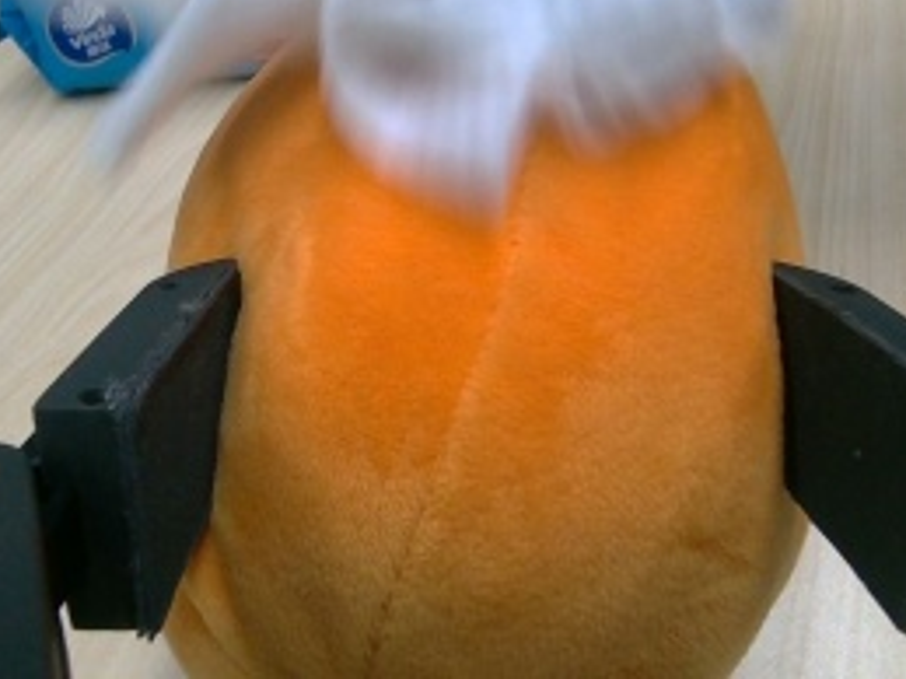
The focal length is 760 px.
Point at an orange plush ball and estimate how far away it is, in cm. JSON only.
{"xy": [505, 512], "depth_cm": 6.9}
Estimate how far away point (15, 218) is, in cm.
26.6
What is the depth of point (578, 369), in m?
0.074
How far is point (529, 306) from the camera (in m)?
0.075
